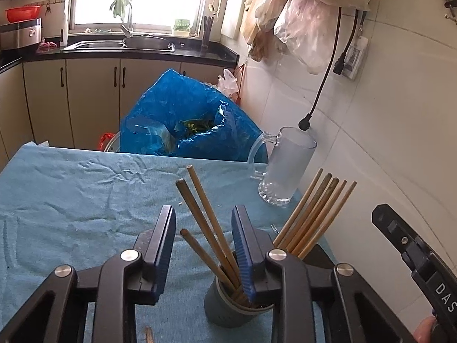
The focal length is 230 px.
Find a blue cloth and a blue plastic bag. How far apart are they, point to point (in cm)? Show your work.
Blue cloth: at (67, 201), depth: about 35.6 cm
Blue plastic bag: at (184, 117), depth: about 77.5 cm
Gap across the image: about 28.5 cm
Depth gap = 77.5 - 35.6 = 41.9 cm
Distance = sqrt(gap across the image^2 + depth gap^2) = sqrt(28.5^2 + 41.9^2) = 50.7 cm
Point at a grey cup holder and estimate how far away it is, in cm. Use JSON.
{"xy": [228, 307], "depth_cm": 19.0}
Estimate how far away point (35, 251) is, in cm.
25.6
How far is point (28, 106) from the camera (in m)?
1.226
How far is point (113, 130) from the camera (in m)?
1.457
